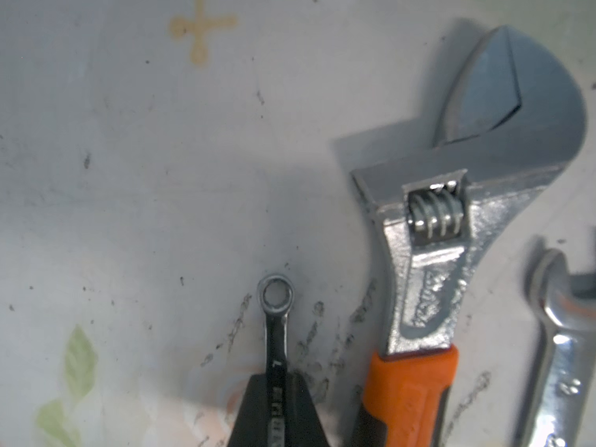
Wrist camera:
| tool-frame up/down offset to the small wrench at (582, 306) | up 3 centimetres |
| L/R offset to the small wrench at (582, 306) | right 9 centimetres |
